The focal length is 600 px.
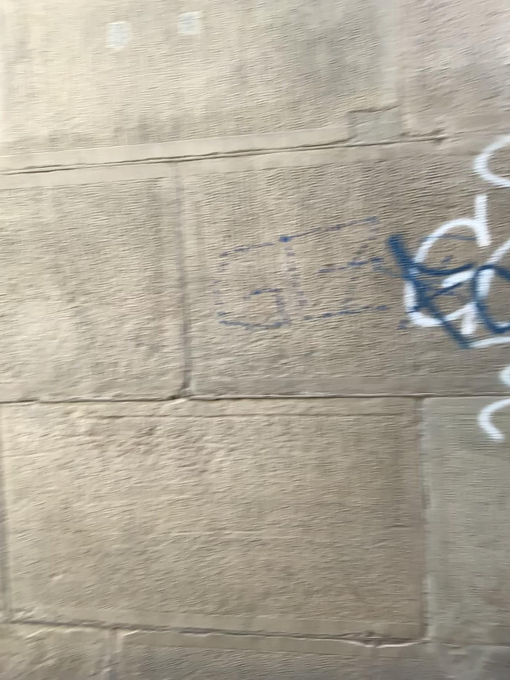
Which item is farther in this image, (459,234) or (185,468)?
(185,468)

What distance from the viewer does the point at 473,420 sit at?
6.85 feet

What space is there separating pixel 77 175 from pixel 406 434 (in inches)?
61.8

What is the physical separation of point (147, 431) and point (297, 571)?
775 millimetres

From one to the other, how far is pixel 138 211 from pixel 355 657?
6.09 feet

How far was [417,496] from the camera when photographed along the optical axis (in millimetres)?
2134

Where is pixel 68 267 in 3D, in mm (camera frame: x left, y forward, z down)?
(723, 2315, -281)

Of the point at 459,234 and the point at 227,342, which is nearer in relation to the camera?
the point at 459,234

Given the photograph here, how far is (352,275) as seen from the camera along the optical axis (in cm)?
214

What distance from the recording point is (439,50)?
2.05 m

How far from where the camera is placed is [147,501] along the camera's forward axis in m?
2.32

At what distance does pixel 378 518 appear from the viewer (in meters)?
2.16

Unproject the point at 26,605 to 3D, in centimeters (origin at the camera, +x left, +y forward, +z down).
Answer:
(93, 243, 108)

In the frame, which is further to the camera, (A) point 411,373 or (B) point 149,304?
(B) point 149,304

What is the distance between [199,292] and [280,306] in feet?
1.02

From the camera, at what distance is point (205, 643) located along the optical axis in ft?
7.54

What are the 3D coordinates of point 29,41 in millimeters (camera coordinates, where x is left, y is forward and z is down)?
(867, 2301, -1147)

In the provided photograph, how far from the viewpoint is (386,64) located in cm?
208

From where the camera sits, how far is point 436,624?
214 centimetres

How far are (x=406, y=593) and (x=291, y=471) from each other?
602 mm

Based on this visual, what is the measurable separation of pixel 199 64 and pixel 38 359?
4.21ft
